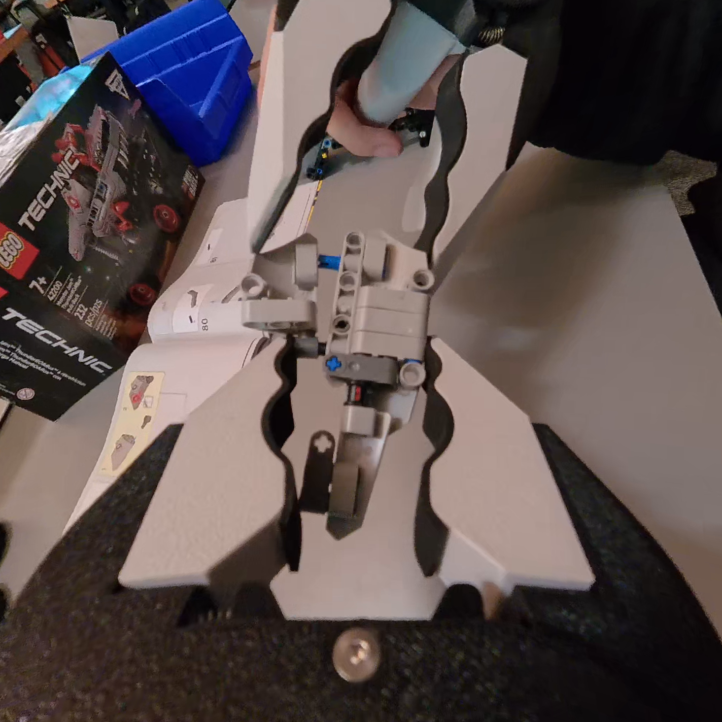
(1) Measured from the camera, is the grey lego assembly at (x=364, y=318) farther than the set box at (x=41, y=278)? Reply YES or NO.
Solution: NO
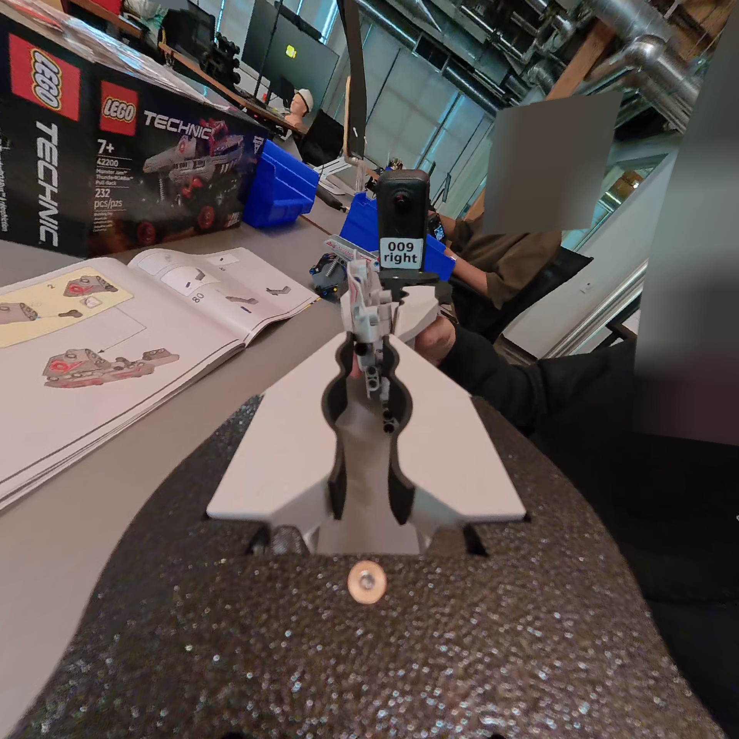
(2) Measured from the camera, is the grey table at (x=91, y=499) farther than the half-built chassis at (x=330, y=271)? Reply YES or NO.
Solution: NO
